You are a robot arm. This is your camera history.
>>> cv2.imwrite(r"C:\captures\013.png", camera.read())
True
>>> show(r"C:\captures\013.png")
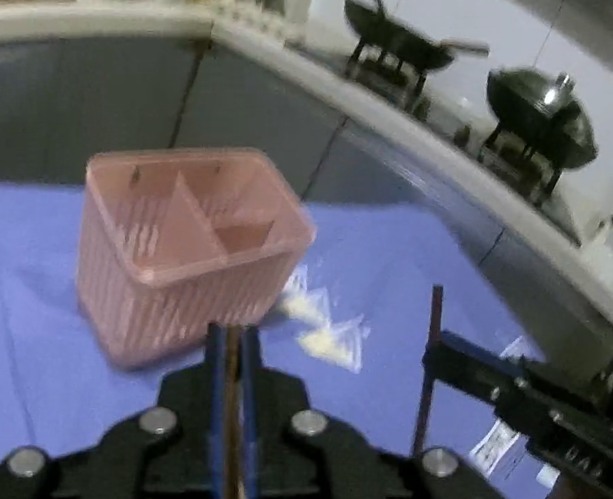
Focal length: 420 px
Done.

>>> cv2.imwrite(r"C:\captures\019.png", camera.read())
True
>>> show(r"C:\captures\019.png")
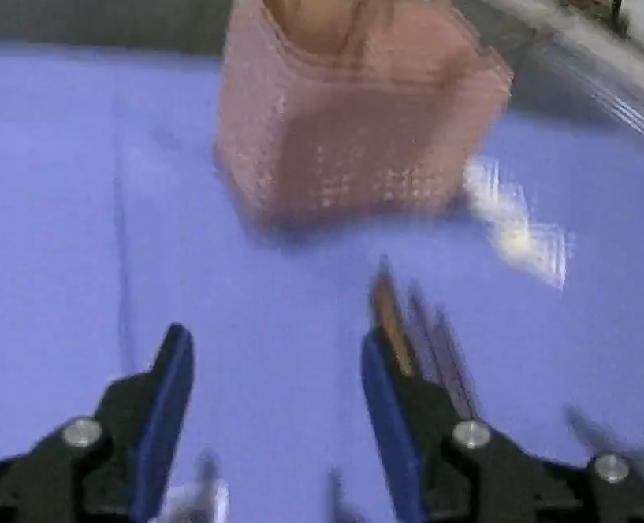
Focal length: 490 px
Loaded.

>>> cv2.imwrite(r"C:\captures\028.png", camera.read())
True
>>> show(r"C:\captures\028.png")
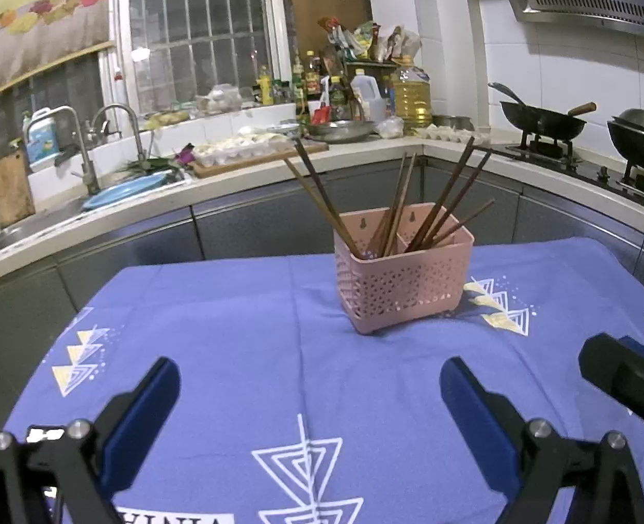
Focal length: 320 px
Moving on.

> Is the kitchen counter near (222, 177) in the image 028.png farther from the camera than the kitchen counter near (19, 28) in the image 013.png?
yes
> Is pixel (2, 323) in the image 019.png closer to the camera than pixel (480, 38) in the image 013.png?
yes
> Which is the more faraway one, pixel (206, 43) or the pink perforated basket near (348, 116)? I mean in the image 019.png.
pixel (206, 43)
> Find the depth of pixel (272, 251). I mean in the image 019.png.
about 264 mm
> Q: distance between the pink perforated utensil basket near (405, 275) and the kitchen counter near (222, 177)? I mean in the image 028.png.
about 563 mm
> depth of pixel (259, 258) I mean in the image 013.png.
about 284 mm
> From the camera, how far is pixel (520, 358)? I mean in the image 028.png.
about 315 mm
